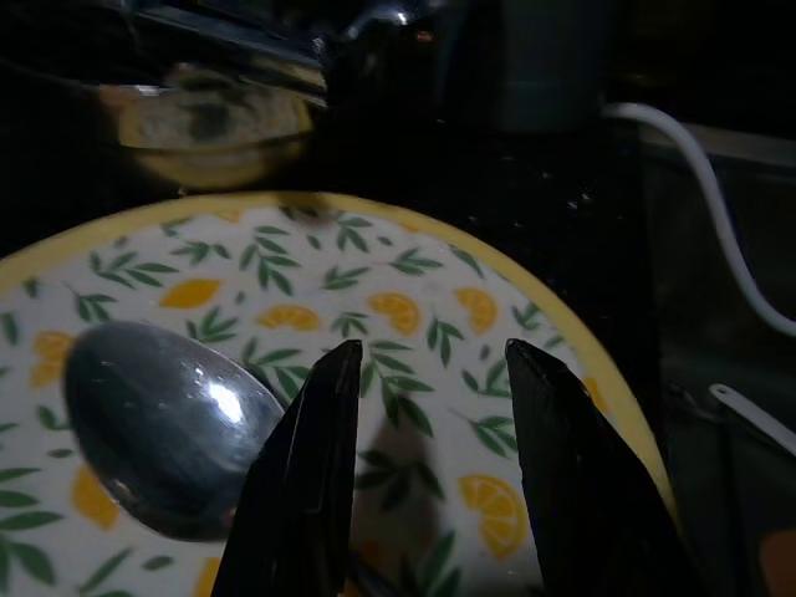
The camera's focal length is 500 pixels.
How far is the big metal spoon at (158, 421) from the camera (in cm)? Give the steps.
Physical size ≈ 4.5 cm
Edge pixels: (120, 505), (195, 340)
Apparent size = √((195 − 120)² + (505 − 340)²) = 181 px
Distance = focal length × physical size / apparent size = 500 × 4.5 / 181 = 12.4 cm
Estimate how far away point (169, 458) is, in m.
0.119
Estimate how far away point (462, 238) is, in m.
0.189
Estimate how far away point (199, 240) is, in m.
0.185
